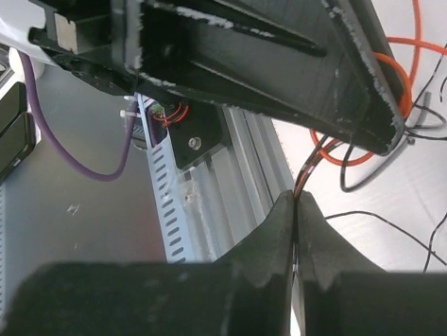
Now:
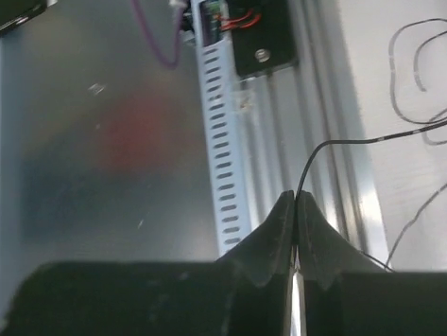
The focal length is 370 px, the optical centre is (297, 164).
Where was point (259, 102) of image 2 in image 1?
[202, 190]
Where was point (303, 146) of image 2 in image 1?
[247, 225]
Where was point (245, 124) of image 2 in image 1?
[192, 215]
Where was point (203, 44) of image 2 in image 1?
[151, 146]
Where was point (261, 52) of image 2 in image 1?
[193, 141]
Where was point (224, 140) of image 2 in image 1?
[176, 236]
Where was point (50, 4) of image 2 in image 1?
[36, 142]
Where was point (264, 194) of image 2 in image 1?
hidden
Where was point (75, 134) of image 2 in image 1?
[59, 258]
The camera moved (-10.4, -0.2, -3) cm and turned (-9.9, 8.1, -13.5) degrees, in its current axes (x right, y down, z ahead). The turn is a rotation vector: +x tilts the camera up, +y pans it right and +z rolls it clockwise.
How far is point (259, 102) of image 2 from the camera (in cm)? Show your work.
In image 1: (202, 190)
Lens distortion: small
Without the rotation = (202, 190) rotated by (9.9, -8.1, 13.5) degrees = (147, 95)
Disparity in x = 147 - 259 = -112 px
Pixels from centre = 147 - 297 = -150 px
Depth = (focal length · move right - pixels from centre · move ahead) / disparity = (370 · (-10.4) - (-150) · (-3)) / (-112) = (-3848 - 450) / (-112) = -4298 / (-112) = 38.4 cm
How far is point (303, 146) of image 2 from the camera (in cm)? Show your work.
In image 1: (247, 225)
Lens distortion: small
Without the rotation = (247, 225) rotated by (9.9, -8.1, 13.5) degrees = (188, 142)
Disparity in x = 188 - 303 = -115 px
Pixels from centre = 188 - 297 = -109 px
Depth = (focal length · move right - pixels from centre · move ahead) / disparity = (370 · (-10.4) - (-109) · (-3)) / (-115) = (-3848 - 327) / (-115) = -4175 / (-115) = 36.3 cm
